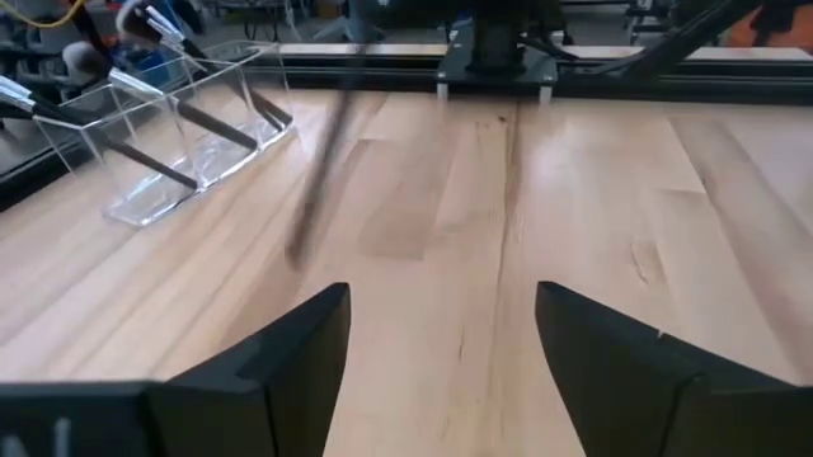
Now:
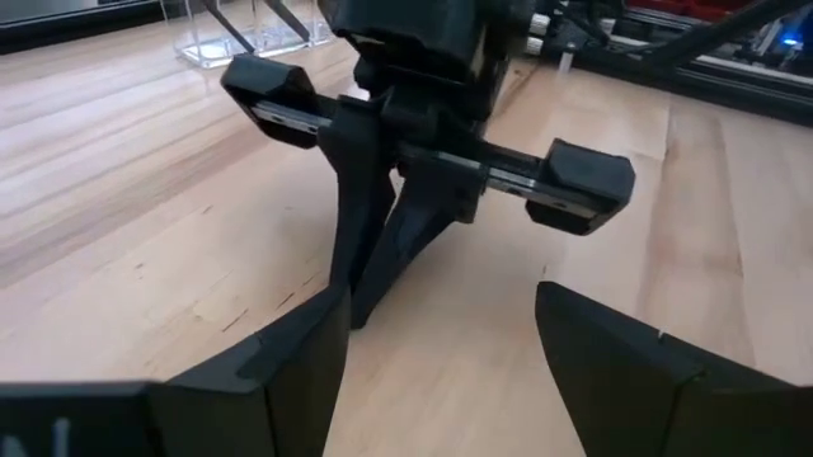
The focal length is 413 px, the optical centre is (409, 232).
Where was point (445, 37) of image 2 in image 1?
moved
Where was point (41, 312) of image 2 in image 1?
out of view
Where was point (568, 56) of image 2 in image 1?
[547, 89]
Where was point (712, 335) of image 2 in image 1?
out of view
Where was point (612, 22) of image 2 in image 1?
[561, 34]
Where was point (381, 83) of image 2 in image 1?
moved
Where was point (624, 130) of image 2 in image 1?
[646, 163]
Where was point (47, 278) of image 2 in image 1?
out of view
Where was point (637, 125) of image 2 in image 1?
[653, 152]
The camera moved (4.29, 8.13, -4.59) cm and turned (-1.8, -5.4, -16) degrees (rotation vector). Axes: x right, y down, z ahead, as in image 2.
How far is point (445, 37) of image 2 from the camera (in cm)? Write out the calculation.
Same point in image 1: it moved, so can't triangulate
Depth by eye ~ 13.2 cm
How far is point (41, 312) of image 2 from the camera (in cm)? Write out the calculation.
Same point in image 1: out of view, so can't triangulate
Depth by eye ~ 17.0 cm
